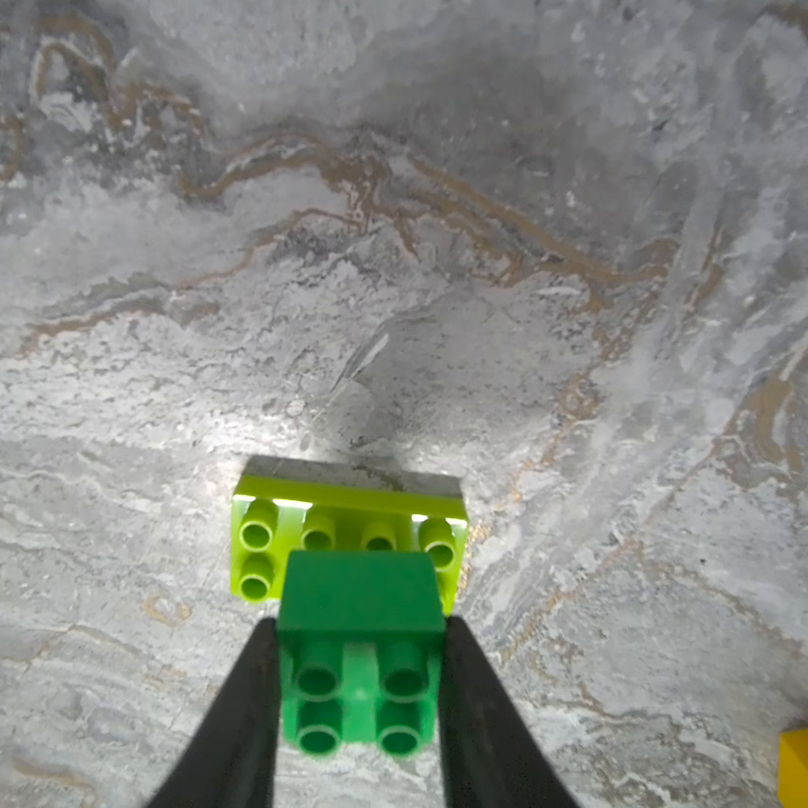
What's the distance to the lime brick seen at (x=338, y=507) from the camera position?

Seen from the camera, the lime brick seen at (x=338, y=507) lies at a depth of 4.9 inches.

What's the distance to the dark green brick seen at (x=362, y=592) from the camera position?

Seen from the camera, the dark green brick seen at (x=362, y=592) lies at a depth of 3.6 inches.

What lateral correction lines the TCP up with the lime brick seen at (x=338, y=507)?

The sideways correction needed to align the end effector with the lime brick seen at (x=338, y=507) is 0.3 inches to the left.

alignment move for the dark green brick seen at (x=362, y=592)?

In the wrist camera view, aligning the jaws with the dark green brick seen at (x=362, y=592) takes a move of 0.0 inches to the left and 0.5 inches up.

